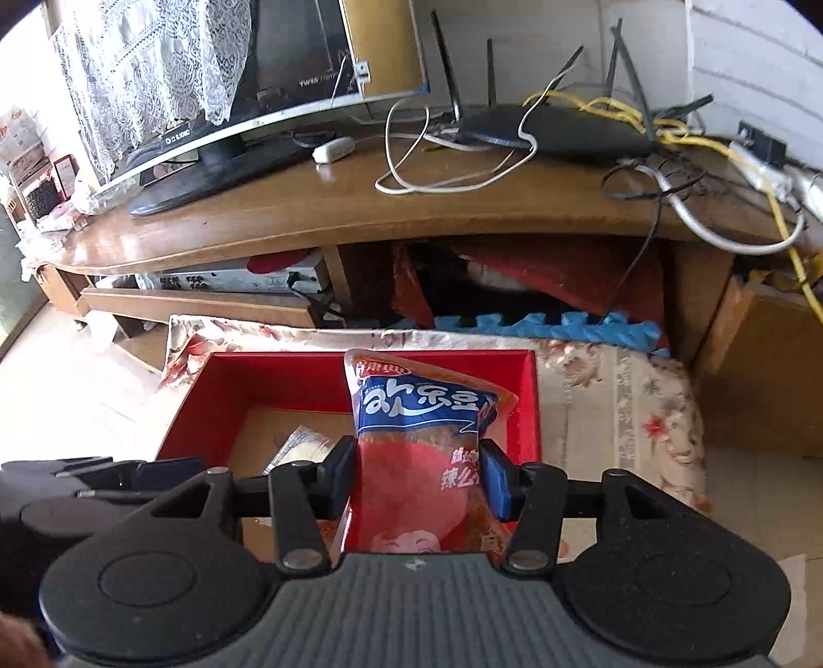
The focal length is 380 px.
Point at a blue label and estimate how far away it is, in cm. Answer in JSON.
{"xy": [392, 402], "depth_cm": 13.1}
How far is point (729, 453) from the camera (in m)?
0.35
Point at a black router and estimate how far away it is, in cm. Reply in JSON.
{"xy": [567, 133], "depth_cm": 34.4}
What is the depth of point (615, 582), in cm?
4.6
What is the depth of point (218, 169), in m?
0.57
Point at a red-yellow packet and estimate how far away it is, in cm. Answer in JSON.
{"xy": [421, 418], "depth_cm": 12.7}
